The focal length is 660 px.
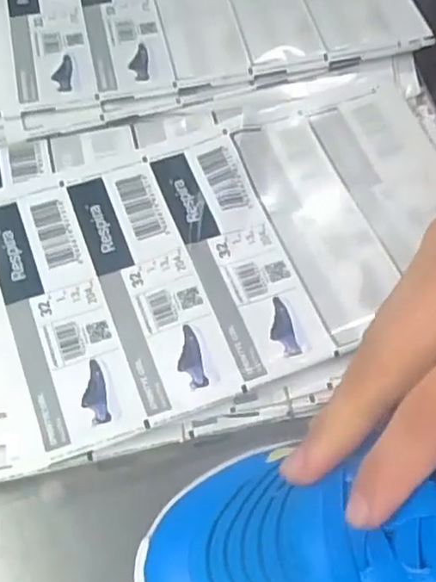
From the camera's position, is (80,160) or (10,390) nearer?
(10,390)

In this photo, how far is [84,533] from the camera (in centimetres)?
26.3

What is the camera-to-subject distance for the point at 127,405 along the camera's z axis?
27.3cm

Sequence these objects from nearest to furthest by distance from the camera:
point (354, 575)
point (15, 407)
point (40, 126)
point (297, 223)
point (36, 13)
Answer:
1. point (354, 575)
2. point (15, 407)
3. point (297, 223)
4. point (40, 126)
5. point (36, 13)

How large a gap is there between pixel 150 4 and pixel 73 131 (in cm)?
10.6

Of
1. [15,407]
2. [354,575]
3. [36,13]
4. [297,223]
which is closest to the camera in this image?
[354,575]

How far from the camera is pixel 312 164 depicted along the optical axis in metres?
0.340

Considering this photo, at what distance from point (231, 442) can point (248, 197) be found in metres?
0.119

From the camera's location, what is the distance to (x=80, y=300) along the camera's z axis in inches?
11.73

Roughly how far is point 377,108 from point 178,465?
8.40 inches

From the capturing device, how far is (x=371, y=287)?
0.999ft

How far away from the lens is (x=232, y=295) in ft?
0.987

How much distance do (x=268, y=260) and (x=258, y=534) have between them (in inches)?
5.16

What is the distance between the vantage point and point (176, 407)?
0.895 feet

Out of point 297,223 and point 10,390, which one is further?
point 297,223

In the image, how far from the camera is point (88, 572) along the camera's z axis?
9.99 inches

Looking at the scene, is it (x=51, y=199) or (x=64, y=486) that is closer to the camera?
(x=64, y=486)

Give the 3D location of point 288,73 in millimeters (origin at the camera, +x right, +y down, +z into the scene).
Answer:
(39, -121, 382)

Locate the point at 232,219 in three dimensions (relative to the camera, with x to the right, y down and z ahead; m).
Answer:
(0.007, -0.034, 0.321)

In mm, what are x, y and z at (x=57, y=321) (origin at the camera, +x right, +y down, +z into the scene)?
(-72, 14, 293)

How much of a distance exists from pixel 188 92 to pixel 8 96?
0.099 m

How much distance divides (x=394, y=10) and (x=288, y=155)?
0.436 feet

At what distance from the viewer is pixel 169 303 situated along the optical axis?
11.70 inches
